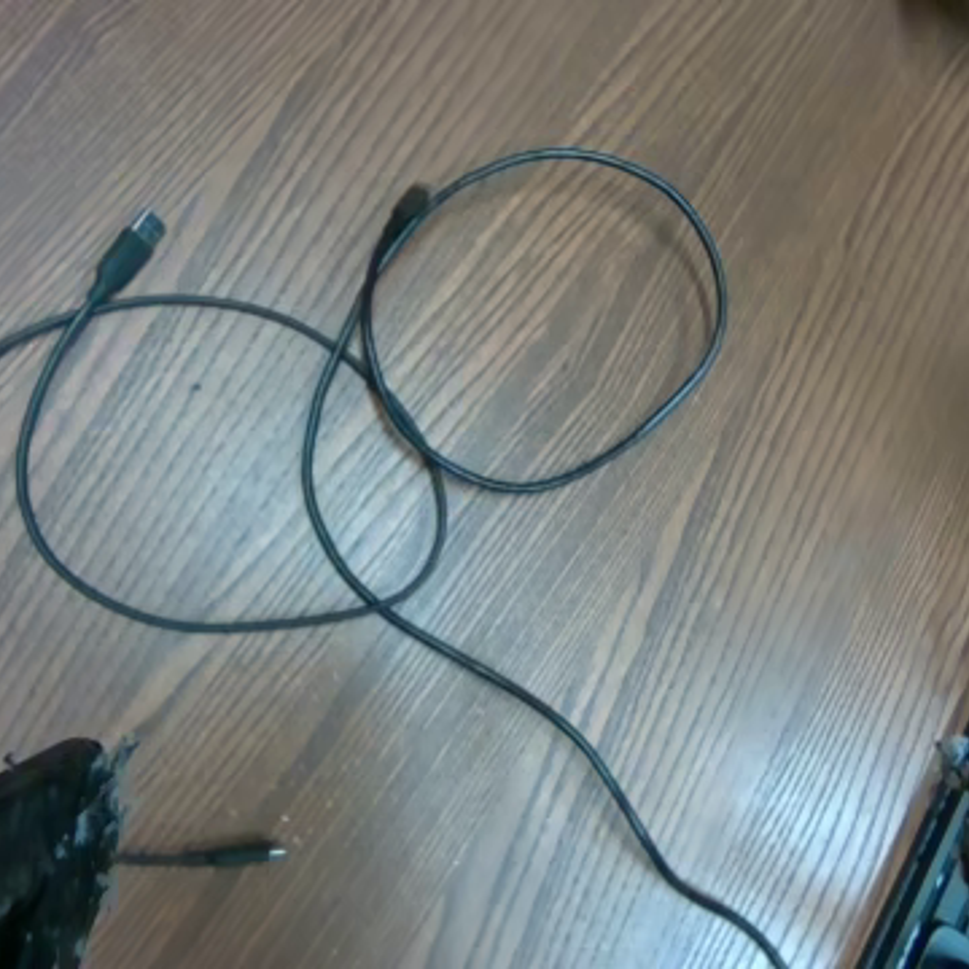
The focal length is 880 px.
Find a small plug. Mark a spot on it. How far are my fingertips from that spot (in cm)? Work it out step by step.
Where the fingertips would meet: at (543, 796), depth ≈ 9.5 cm
Small plug: at (133, 246), depth ≈ 40.4 cm
Ahead = object depth − fingertip depth = 40.4 − 9.5 = 30.9 cm
Right of the fingertips ≈ -19.4 cm
Down from the fingertips ≈ -14.5 cm
Straight-line distance = √(ahead² + right² + down²) = √(30.9² + (-19.4)² + (-14.5)²) = 39.3 cm
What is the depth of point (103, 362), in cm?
39.8
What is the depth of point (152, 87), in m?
0.422
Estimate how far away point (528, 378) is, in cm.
44.8
